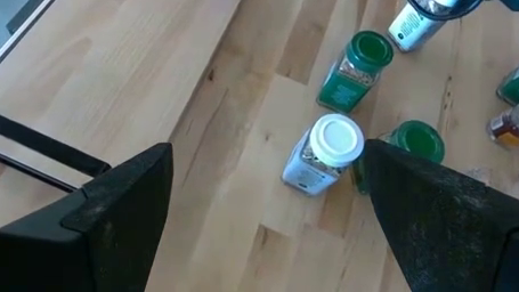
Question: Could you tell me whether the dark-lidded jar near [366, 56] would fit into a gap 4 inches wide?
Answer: Yep.

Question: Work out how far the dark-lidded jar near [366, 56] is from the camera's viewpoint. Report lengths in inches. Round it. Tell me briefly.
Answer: It's roughly 14 inches from the lens.

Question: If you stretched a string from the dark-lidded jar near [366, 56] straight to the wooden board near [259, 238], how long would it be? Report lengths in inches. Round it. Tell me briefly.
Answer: About 8 inches apart.

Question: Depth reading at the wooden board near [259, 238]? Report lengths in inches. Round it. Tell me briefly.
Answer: Estimated at 15 inches.

